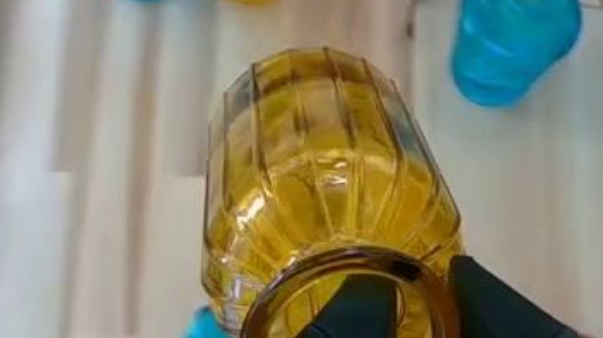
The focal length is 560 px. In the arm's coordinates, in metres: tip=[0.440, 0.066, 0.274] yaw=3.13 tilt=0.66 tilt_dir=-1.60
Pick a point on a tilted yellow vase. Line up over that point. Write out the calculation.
Tilted yellow vase: pixel (321, 215)
Spot straight below the gripper: (427, 282)
Gap right in the image ≈ -0.020 m
Gap up in the image ≈ 0.011 m
Image right, in the arm's axes = (cos(yaw), sin(yaw)) = (cos(3.13), sin(3.13)) = (-1.000, 0.012)
Image up, in the arm's axes = (-sin(yaw), cos(yaw)) = (-0.012, -1.000)
Move = gap right × image right + gap up × image up = -0.020 × (-1.000, 0.012) + 0.011 × (-0.012, -1.000) = (0.020, -0.011) m
New position = tip + move = (0.440, 0.066) + (0.020, -0.011) = (0.460, 0.055) m
Length of the move = √(0.020² + (-0.011)²) = 0.023 m
Lined up before the move (within 0.02 m)? 0.023 ≥ 0.02, so no
